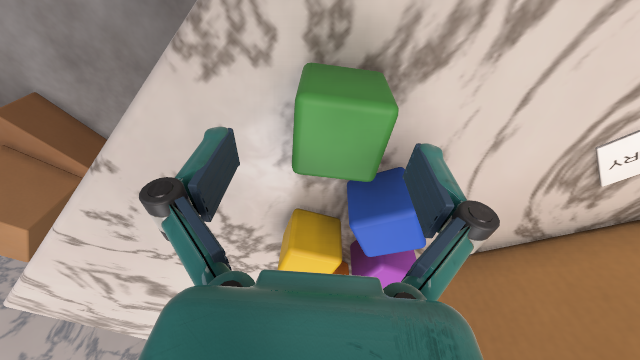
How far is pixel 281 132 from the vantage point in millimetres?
213

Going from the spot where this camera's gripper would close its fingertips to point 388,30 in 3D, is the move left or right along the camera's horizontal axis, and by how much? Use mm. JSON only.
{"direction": "right", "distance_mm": 43}

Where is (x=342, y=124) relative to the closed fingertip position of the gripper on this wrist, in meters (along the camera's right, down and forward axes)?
(0.011, -0.017, 0.003)

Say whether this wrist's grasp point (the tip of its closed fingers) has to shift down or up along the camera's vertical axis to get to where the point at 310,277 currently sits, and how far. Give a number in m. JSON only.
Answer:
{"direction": "down", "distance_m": 0.040}

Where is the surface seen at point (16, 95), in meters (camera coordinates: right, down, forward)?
(-1.261, -0.351, 0.998)

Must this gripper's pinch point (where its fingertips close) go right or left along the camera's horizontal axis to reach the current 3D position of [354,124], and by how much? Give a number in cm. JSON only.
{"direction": "right", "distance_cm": 1.8}

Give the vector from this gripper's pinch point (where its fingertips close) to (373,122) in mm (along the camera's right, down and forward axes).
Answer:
(29, -17, 1)

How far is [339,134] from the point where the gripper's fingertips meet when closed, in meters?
0.017

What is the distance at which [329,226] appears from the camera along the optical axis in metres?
0.275

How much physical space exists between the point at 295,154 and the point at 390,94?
0.225ft

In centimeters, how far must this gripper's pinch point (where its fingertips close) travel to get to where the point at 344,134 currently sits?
1.9

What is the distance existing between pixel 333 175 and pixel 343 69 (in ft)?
0.239

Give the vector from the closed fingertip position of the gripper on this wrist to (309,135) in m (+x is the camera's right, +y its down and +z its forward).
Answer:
(-0.008, -0.011, 0.009)

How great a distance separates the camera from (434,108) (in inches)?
7.59

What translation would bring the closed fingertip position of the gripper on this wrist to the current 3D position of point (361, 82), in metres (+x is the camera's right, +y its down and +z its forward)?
(0.024, -0.046, 0.015)

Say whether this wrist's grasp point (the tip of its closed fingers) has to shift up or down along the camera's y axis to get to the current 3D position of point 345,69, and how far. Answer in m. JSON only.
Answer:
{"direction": "up", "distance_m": 0.060}

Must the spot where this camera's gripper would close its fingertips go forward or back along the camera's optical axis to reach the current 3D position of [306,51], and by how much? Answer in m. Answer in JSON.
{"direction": "forward", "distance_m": 0.032}

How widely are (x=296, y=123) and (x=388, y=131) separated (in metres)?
0.054

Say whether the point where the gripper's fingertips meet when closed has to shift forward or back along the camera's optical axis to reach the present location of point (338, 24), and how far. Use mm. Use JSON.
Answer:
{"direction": "forward", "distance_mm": 20}

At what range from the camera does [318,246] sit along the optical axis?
0.252m
